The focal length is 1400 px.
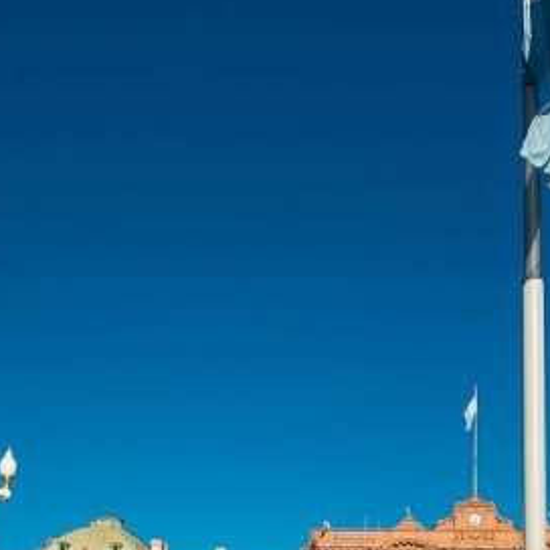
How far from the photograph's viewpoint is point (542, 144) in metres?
36.9

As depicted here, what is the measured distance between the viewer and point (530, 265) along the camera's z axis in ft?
123

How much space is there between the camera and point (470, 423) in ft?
258

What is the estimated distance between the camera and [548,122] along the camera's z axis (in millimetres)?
37068

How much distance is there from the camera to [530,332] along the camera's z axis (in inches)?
1455

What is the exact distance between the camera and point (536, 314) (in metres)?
37.0
